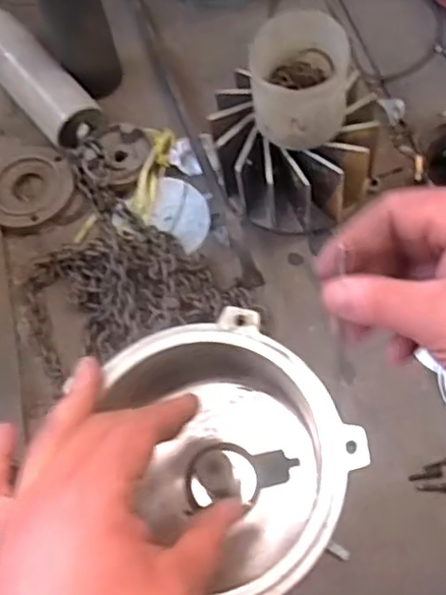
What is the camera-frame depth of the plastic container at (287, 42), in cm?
77.6
